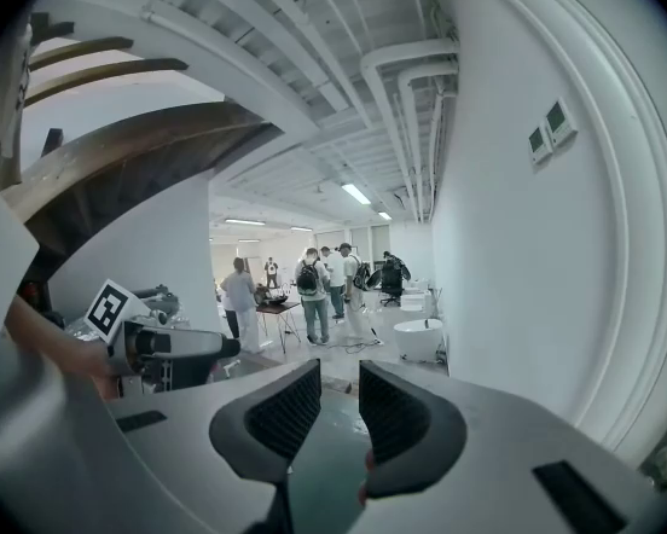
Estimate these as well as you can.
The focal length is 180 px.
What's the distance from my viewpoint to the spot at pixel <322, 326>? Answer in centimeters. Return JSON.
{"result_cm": 306.1}

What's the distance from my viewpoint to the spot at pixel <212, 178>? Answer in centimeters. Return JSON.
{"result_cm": 196.8}

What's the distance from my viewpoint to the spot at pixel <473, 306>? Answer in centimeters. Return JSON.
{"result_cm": 113.6}

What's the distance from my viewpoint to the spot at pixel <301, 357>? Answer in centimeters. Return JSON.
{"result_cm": 258.1}

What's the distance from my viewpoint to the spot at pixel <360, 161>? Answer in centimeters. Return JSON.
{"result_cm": 231.9}

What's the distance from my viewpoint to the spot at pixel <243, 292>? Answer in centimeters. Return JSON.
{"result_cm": 273.3}

